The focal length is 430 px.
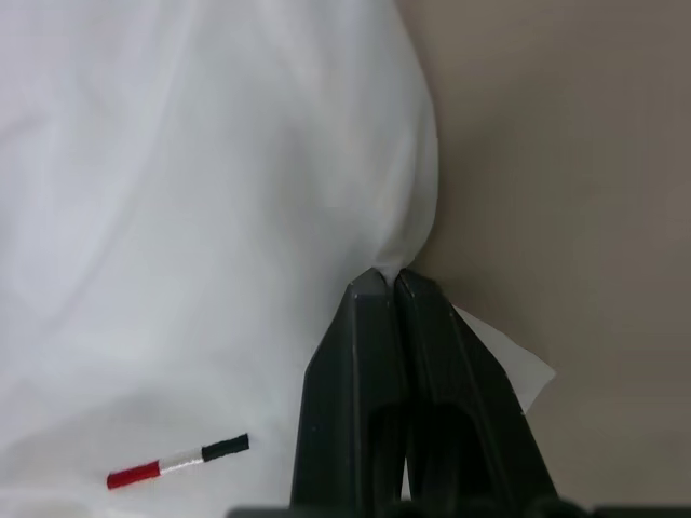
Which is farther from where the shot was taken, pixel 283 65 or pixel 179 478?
pixel 179 478

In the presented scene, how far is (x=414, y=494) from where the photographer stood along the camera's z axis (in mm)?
71

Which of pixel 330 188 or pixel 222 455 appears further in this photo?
pixel 222 455

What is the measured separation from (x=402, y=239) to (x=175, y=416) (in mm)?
83

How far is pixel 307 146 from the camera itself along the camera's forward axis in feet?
0.290

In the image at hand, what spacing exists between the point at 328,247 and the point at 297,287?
12mm

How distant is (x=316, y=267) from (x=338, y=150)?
2.5 cm

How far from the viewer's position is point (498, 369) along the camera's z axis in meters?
0.067

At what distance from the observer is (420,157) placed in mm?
82

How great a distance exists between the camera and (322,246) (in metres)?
0.091

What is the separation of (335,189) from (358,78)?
22 millimetres

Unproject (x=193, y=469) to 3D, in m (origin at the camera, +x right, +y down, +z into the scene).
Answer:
(-0.042, 0.060, 0.121)

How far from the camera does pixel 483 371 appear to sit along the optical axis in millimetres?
66

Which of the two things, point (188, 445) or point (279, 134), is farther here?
point (188, 445)

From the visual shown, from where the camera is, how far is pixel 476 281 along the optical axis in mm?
95

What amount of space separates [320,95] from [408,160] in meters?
0.022

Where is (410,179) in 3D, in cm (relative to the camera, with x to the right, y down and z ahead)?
(1.3, -1.5, 8.2)

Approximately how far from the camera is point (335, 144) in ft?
0.283

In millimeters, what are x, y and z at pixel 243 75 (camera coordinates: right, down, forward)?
(-20, -37, 85)

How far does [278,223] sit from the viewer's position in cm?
9.3
